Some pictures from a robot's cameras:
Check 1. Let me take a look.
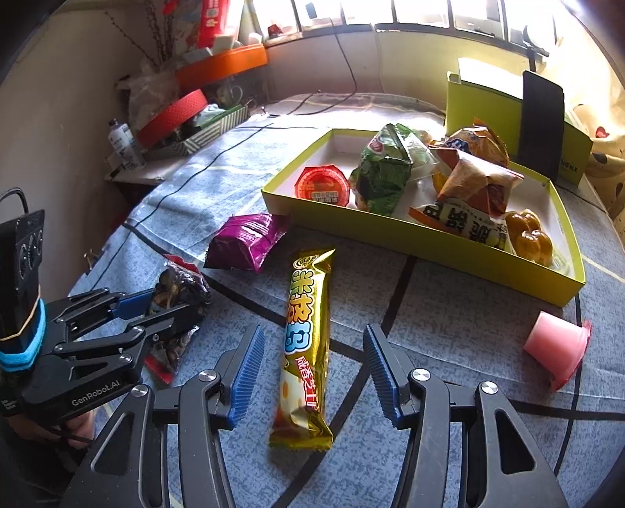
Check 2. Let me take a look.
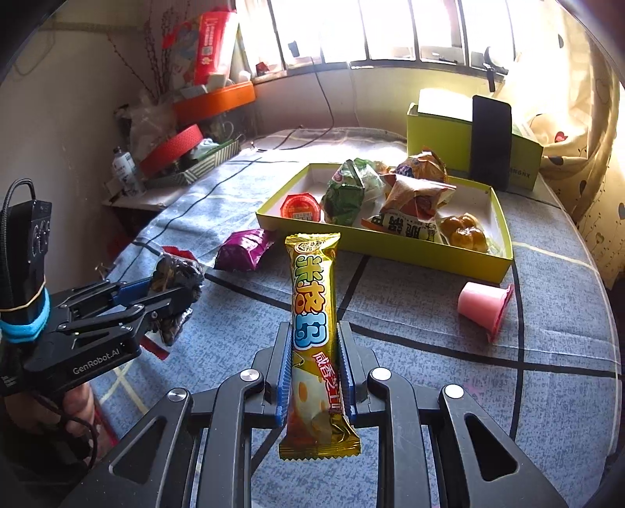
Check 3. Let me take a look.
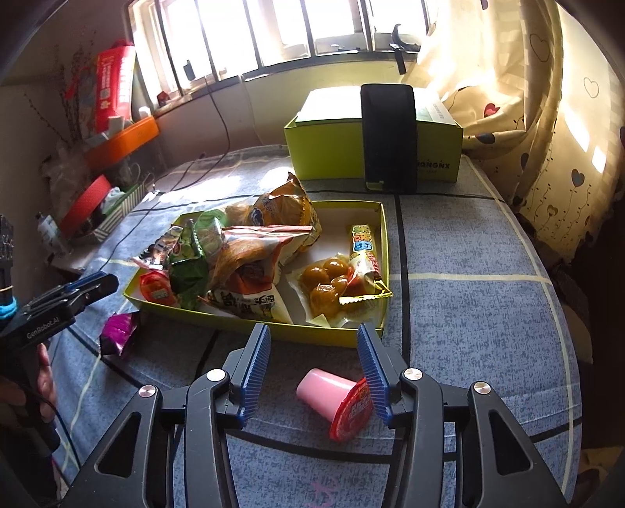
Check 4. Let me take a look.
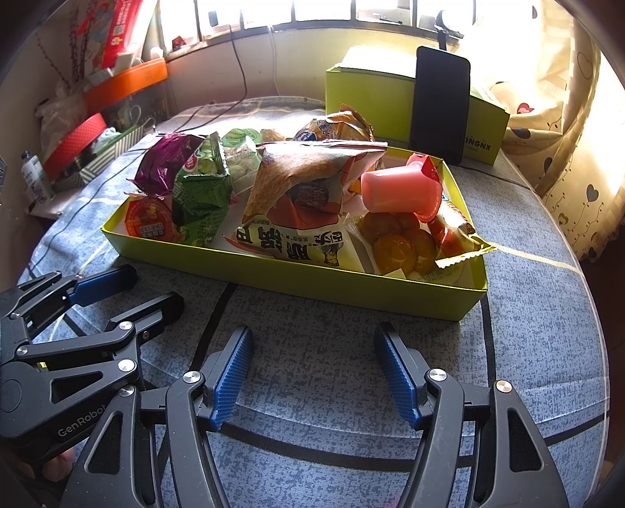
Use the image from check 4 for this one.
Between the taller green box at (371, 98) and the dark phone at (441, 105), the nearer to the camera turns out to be the dark phone.
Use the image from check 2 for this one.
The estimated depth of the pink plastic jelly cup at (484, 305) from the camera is 14.3cm.
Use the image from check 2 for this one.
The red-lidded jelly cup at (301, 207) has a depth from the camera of 26.5cm.
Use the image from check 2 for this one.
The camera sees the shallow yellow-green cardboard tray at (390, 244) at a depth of 21.4cm.
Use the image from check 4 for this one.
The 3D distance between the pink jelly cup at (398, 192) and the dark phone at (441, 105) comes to 21.3cm.
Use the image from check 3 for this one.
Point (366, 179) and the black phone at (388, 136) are 7.1cm apart.
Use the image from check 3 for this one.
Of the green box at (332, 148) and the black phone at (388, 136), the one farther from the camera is the green box.
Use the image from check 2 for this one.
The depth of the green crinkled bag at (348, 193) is 23.5cm.
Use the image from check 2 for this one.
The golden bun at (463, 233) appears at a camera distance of 20.8cm.
